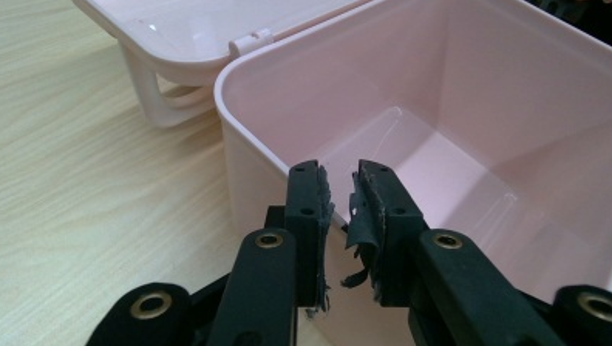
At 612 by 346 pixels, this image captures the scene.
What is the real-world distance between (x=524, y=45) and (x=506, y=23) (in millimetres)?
20

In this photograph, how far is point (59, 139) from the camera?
0.254m

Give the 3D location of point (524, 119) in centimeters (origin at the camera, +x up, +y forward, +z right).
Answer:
(4.1, 25.3, 16.8)

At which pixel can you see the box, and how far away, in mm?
(254, 153), 118 mm

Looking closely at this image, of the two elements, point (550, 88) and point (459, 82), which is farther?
point (459, 82)

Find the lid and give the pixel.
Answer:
(175, 27)

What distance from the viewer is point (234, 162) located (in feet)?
0.502

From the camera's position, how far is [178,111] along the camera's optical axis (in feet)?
0.851

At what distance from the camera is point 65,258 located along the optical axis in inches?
8.20

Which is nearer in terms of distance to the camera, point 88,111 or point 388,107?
point 88,111

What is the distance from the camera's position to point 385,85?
28.4 cm

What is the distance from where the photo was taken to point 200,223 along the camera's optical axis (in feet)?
0.766

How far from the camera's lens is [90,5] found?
0.651 feet

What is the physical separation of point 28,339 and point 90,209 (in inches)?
3.13

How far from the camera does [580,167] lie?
0.779 ft

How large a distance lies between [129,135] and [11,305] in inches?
5.17

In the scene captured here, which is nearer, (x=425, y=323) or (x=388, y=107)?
(x=425, y=323)

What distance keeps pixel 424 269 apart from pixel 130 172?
9.29 inches

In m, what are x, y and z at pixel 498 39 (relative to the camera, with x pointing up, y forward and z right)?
(0.097, 0.239, 0.139)
